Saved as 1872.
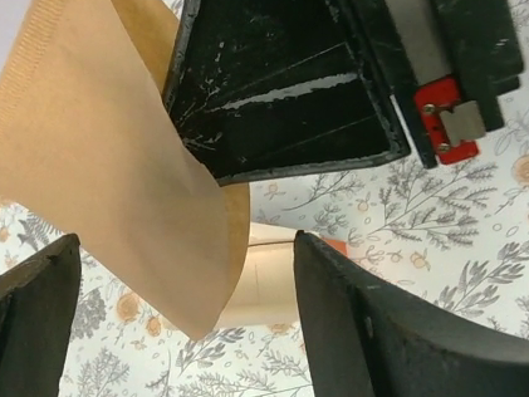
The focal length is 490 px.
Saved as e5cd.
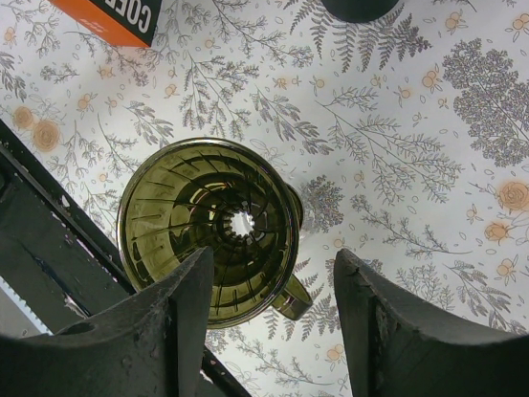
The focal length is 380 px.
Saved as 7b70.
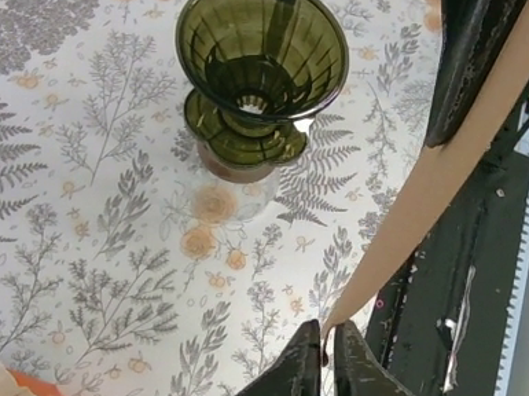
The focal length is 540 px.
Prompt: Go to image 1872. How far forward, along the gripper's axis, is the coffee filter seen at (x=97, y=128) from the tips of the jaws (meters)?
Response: 0.023

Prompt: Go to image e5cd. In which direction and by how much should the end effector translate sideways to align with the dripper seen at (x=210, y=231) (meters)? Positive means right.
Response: -0.046

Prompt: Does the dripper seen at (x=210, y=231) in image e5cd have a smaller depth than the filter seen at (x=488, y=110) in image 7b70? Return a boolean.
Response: False

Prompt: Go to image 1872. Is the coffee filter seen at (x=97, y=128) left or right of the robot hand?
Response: left

